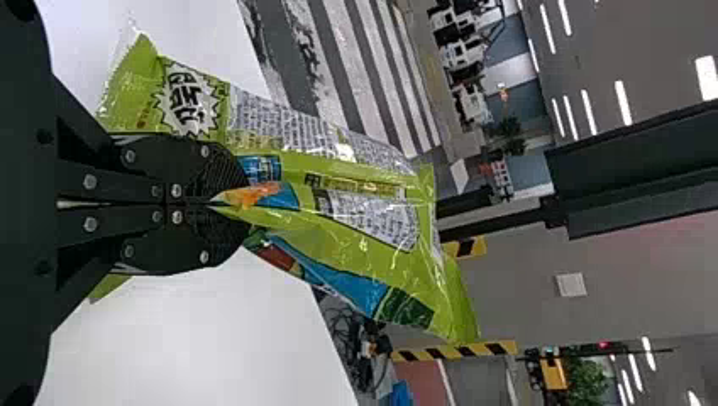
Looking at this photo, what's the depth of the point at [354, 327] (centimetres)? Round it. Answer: 210 cm
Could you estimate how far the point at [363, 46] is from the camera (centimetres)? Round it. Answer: 361 cm
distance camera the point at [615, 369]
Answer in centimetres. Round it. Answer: 872 cm
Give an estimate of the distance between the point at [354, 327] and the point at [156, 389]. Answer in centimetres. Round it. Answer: 183 cm
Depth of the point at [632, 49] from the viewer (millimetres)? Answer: 4409 mm
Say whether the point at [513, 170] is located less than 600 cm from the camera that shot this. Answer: no
